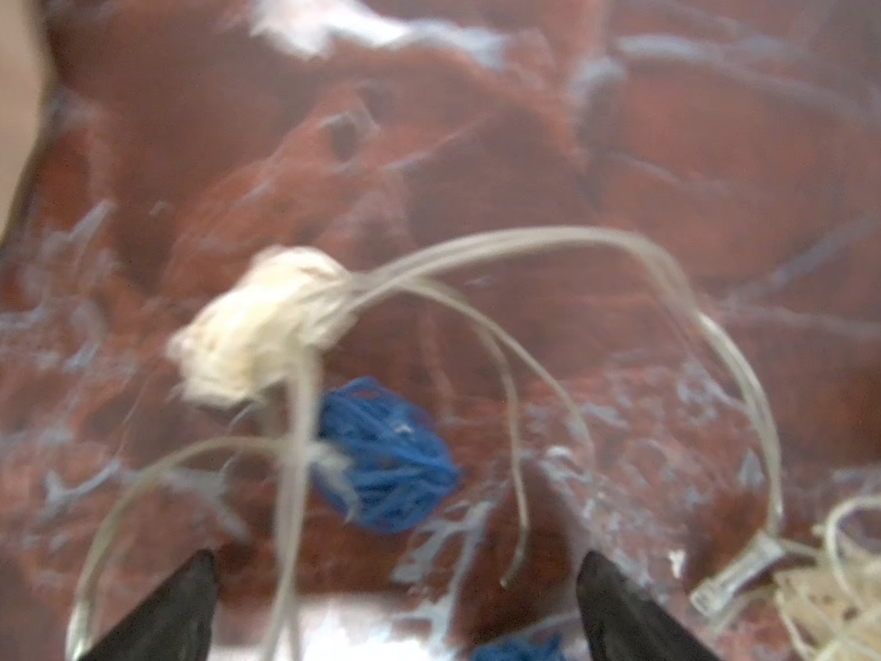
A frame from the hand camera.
From the fingertips, the distance to the blue ball located at [402, 474] comes to 21mm.
